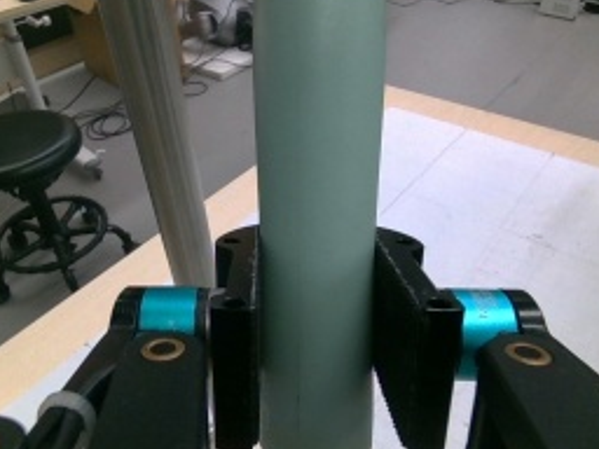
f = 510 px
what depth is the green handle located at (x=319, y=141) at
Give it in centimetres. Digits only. 8.7
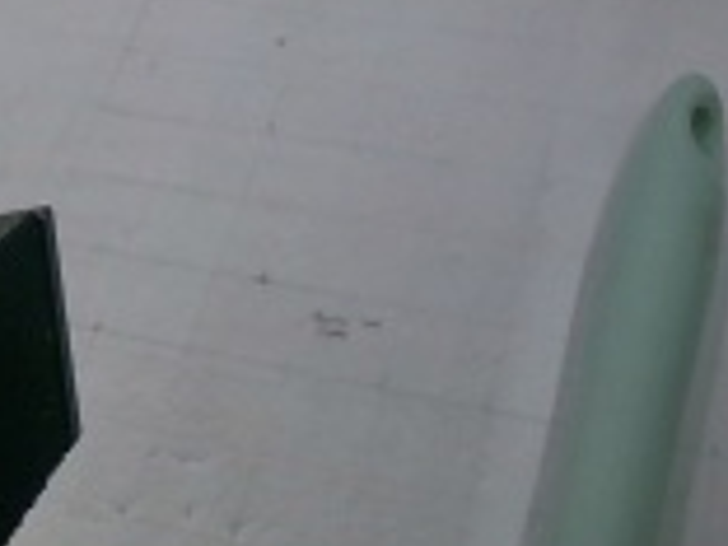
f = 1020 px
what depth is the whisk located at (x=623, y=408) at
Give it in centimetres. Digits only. 19.2
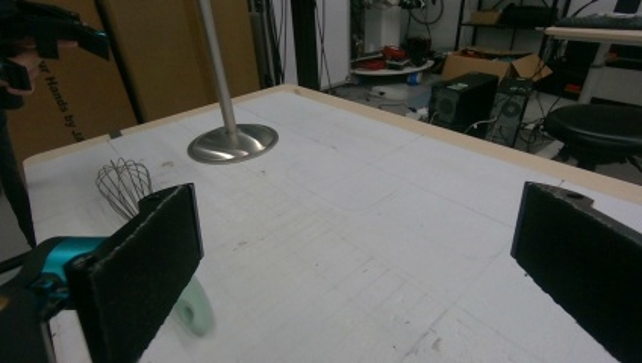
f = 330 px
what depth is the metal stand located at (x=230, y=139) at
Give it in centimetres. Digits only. 53.1
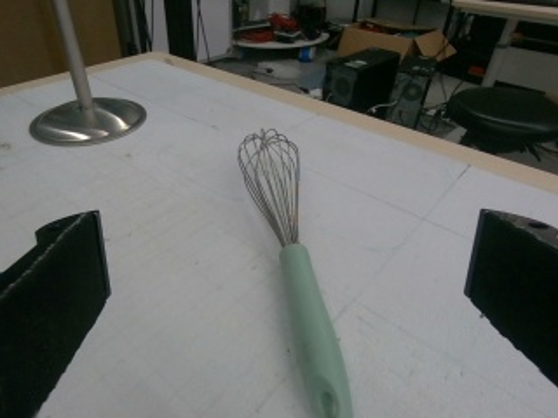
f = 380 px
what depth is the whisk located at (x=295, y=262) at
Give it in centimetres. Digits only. 26.2
